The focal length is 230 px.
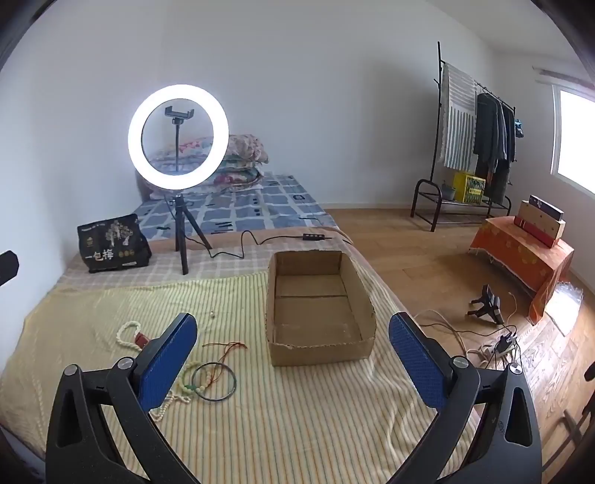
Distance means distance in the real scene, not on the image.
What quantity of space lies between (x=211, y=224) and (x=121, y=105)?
0.860m

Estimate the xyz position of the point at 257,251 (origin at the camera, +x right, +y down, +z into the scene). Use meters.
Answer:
(-0.101, 0.012, 0.642)

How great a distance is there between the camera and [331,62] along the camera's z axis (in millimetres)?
1340

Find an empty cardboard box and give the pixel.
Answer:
(320, 344)

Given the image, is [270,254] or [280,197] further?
[280,197]

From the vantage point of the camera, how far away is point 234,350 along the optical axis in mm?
348

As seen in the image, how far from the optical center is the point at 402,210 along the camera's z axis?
6.625 ft

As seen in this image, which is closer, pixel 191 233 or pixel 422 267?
pixel 191 233

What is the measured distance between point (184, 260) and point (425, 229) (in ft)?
5.810

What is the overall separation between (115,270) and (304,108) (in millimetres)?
1619

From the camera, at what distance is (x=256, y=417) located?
247 millimetres

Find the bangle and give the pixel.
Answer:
[215,382]

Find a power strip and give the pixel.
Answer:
(506, 343)

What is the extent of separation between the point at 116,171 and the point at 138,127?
2.246 feet

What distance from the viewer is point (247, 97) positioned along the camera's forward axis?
4.616 feet

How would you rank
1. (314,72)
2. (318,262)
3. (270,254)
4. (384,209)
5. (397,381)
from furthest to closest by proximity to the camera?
(384,209) → (314,72) → (270,254) → (318,262) → (397,381)

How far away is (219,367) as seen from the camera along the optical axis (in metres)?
0.316

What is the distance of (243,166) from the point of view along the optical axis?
120.2cm

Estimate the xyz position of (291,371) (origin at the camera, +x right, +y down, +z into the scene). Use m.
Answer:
(-0.002, 0.192, 0.320)

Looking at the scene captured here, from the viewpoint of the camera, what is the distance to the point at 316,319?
1.353 ft
